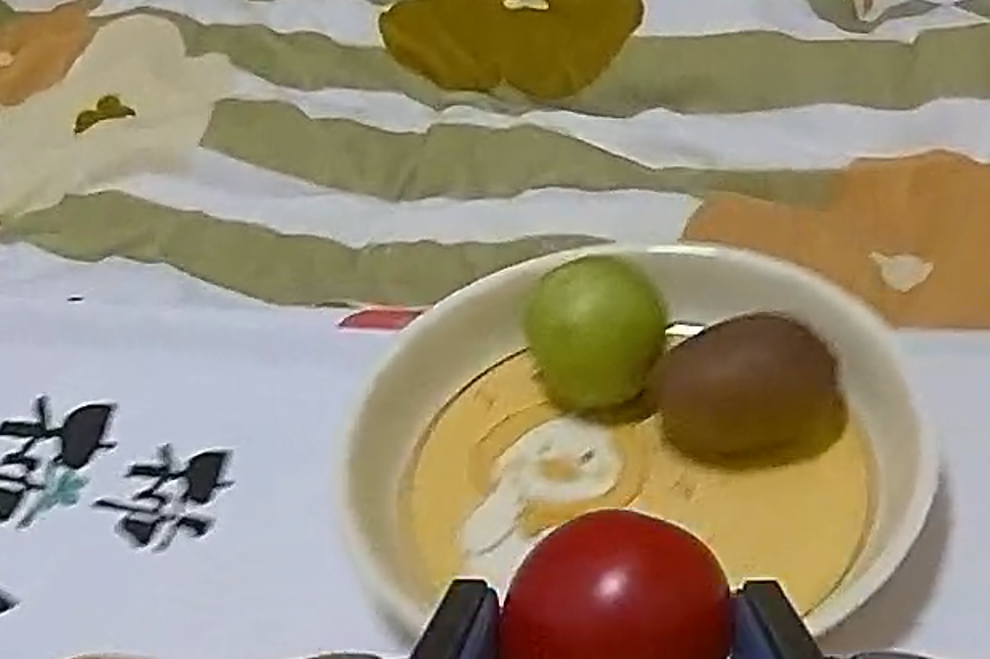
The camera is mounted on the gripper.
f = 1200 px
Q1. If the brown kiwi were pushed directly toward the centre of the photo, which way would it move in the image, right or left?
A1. left

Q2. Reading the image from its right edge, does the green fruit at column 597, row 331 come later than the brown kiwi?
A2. yes

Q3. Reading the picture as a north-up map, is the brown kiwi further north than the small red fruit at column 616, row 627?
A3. yes

